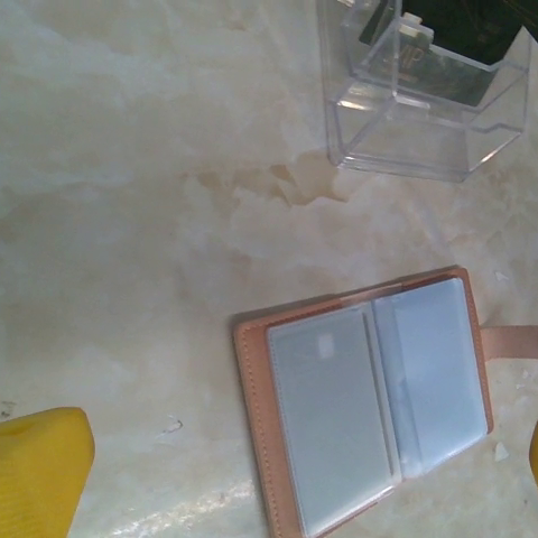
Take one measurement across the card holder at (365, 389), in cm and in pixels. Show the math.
Physical span ≈ 10.1 cm
Edge pixels: (380, 286), (427, 471)
Span in pixels = √((427 − 380)² + (471 − 286)²) = 191 px
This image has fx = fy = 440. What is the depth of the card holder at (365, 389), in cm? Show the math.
Distance from the camera = focal length × physical span / span in pixels = 440 × 10.1 / 191 = 23.3 cm
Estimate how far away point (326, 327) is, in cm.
20.8
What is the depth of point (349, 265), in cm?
22.8
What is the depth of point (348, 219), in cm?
23.0
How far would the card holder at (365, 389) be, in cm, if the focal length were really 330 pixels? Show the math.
Distance from the camera = focal length × physical span / span in pixels = 330 × 10.1 / 191 = 17.5 cm
